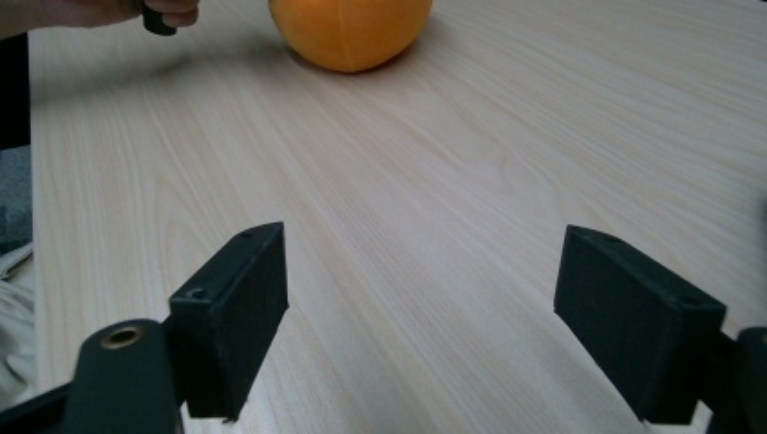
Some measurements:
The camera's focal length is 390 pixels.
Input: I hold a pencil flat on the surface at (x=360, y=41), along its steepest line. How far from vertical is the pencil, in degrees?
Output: 12
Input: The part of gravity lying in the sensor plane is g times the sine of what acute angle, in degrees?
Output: 42
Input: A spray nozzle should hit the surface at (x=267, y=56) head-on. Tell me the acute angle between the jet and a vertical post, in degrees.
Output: 0
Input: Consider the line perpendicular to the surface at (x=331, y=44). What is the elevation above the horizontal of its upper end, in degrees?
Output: 17
